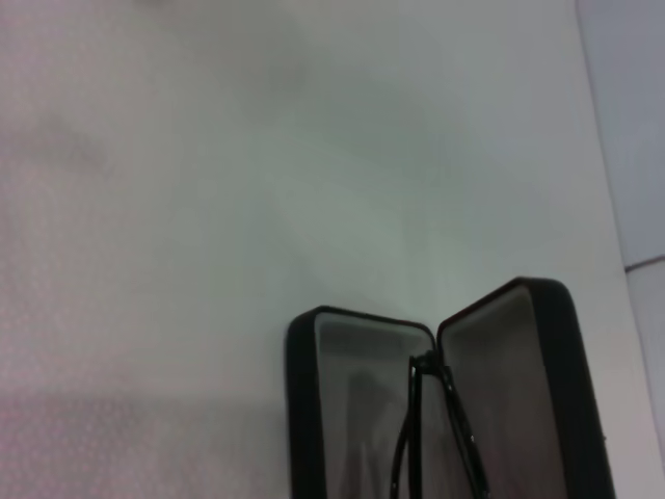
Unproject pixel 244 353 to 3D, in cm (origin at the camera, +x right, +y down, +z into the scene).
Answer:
(-3.3, 3.6, 22.1)

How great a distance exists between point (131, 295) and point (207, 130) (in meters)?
0.078

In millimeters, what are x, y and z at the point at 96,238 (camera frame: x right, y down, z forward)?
(-76, -4, 198)

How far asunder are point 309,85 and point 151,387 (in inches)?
6.35

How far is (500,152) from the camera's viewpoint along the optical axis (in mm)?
398

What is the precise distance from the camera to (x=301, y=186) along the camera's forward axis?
272 millimetres

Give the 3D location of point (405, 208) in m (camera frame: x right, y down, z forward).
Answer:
(0.033, -0.021, 0.312)

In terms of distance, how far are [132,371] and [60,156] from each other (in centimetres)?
7.1

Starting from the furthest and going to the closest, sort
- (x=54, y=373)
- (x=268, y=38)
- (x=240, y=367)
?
(x=268, y=38), (x=240, y=367), (x=54, y=373)

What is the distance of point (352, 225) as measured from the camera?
11.16 inches

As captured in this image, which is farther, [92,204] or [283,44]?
[283,44]

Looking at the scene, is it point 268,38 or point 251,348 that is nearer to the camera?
point 251,348

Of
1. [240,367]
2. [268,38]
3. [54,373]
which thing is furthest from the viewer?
[268,38]

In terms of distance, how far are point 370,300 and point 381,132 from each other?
0.307 ft

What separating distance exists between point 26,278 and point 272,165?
114mm

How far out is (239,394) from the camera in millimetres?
214

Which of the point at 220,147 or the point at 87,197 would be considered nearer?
the point at 87,197

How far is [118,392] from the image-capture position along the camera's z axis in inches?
7.30

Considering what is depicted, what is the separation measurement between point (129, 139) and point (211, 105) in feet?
0.145

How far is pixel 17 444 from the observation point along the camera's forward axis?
162mm

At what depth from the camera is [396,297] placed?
285 mm

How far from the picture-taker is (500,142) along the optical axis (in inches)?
15.81

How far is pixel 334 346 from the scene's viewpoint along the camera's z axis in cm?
23.6
